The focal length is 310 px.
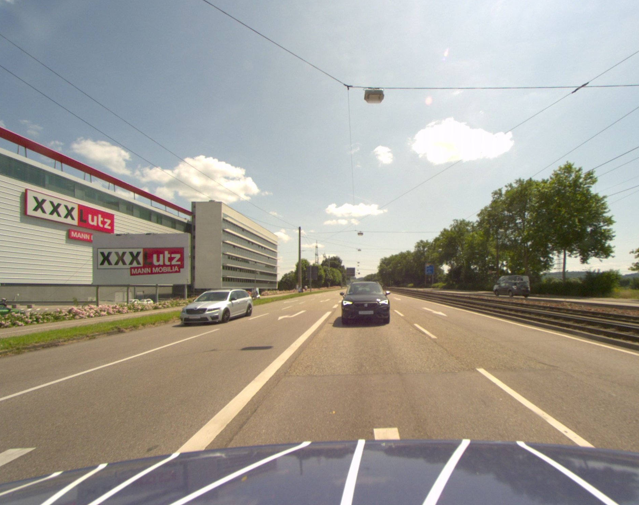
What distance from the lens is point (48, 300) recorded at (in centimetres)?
5206

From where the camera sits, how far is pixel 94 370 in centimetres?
699

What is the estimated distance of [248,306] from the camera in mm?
16010

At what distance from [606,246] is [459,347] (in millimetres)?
40873

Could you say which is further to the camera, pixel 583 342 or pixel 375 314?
pixel 375 314

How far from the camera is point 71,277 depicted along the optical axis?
67814mm

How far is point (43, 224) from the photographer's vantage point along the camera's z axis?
63.6 metres

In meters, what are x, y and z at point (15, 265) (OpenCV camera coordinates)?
(-48.72, 2.67, 58.42)

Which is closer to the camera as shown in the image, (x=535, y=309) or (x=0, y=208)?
(x=535, y=309)

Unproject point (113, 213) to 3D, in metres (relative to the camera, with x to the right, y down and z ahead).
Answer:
(-45.67, -8.20, 79.29)

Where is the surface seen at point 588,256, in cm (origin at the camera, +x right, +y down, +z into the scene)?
(3279, 36, 3335)

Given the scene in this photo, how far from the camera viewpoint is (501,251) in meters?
46.6

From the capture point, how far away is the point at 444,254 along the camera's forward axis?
6798cm

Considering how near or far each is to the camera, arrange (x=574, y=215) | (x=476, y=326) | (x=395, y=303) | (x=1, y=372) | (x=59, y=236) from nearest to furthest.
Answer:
(x=1, y=372), (x=476, y=326), (x=395, y=303), (x=574, y=215), (x=59, y=236)

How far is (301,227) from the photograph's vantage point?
55.8 m

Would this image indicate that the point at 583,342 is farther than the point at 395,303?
No

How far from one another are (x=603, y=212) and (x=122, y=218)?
307 ft

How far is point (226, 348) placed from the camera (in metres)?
8.46

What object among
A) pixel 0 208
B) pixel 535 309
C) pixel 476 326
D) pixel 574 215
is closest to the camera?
pixel 476 326

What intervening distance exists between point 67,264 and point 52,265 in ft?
9.65

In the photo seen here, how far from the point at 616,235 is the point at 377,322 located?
36.3m

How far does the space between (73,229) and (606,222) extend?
293 ft

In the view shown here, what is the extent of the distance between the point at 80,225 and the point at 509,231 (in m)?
80.8
